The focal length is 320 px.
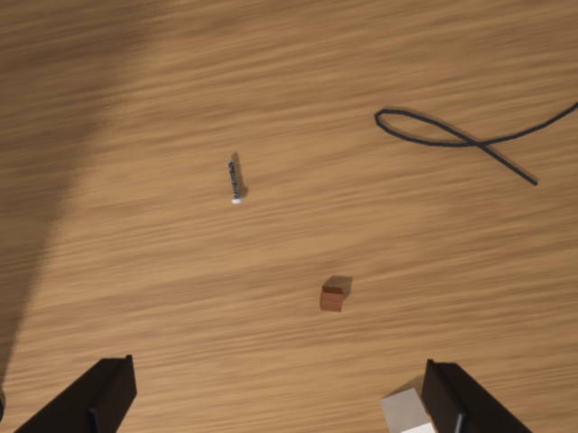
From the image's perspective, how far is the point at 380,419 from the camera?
34.9cm

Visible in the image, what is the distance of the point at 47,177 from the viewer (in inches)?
11.01

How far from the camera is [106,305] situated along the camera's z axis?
313 millimetres

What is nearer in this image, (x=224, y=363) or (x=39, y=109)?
(x=39, y=109)

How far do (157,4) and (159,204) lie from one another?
0.15 m

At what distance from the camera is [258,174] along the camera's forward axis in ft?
0.91

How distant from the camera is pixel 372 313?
12.37 inches

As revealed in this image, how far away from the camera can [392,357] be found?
0.33 metres

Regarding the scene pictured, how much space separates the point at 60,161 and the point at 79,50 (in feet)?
0.30

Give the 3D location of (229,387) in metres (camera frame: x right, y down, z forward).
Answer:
(-0.062, 0.178, 0.338)

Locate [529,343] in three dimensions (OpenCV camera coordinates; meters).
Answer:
(0.239, 0.126, 0.323)

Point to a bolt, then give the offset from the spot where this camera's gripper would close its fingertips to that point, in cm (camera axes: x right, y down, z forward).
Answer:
(234, 184), offset (-4.4, -6.6, 19.5)

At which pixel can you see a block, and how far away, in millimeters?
(331, 299), 296 millimeters

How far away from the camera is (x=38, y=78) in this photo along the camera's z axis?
0.26 m

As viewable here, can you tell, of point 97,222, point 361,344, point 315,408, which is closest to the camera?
point 97,222

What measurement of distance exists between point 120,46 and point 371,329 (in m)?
0.33

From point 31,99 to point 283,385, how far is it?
0.35 m

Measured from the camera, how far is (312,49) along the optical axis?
252 mm

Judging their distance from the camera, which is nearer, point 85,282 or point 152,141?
point 152,141
